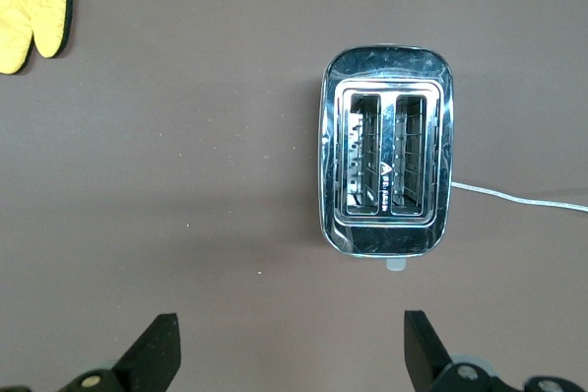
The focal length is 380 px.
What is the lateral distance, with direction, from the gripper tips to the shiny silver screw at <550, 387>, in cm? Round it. 7cm right, more or less.
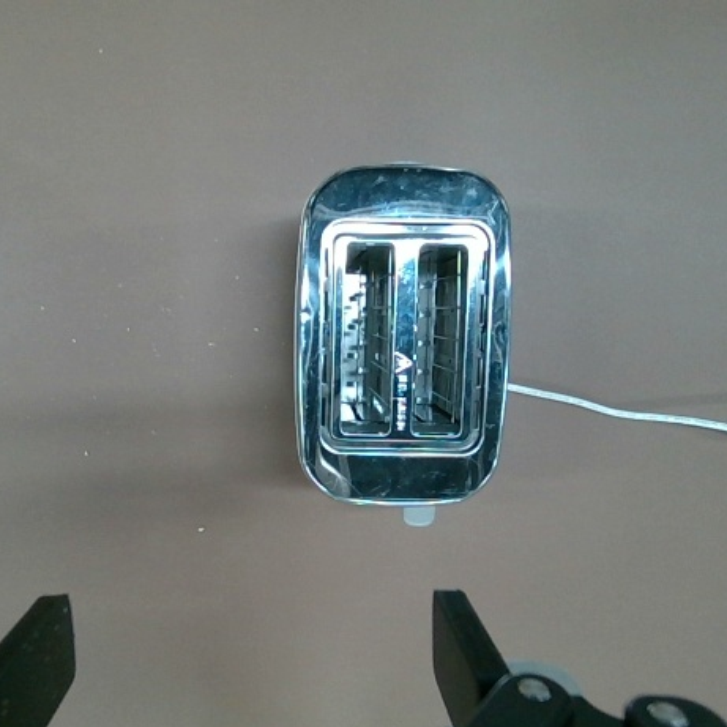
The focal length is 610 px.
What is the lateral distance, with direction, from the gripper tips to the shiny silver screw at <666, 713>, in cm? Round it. 7cm right, more or less.
